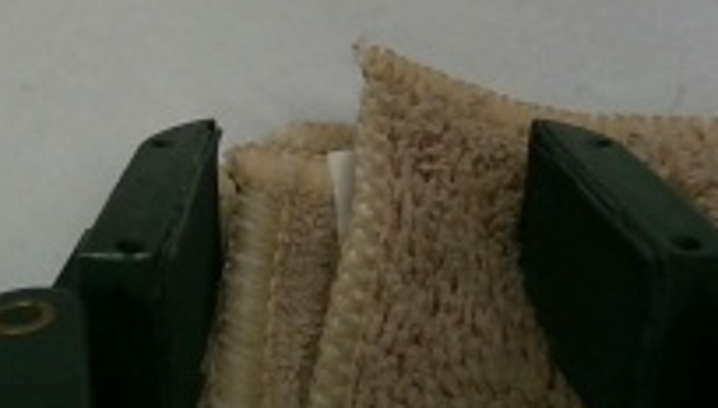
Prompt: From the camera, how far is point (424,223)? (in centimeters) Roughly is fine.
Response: The depth is 10 centimeters.

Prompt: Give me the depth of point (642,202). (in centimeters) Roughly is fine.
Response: 8 centimeters or so.

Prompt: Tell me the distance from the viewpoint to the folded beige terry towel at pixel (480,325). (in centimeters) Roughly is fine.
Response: Roughly 9 centimeters.

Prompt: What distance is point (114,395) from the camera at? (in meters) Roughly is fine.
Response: The depth is 0.07 meters.

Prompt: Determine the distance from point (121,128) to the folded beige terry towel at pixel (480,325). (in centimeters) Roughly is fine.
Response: My estimate is 6 centimeters.

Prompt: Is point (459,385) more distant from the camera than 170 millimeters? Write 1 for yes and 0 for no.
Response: 0

